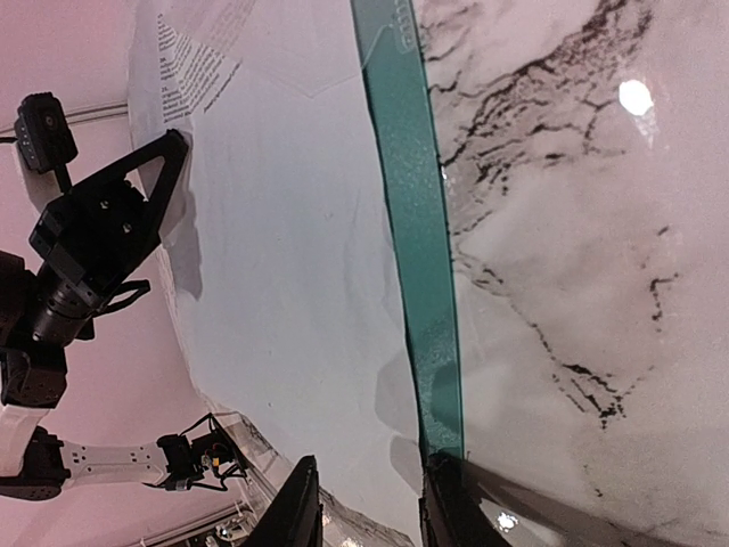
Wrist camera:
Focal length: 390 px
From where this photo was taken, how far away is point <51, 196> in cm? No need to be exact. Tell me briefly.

20cm from the camera.

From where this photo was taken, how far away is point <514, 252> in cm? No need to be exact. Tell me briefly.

6cm from the camera.

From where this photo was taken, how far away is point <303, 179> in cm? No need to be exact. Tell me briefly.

11cm from the camera.

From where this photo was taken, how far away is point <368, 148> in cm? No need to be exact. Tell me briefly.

8cm from the camera.

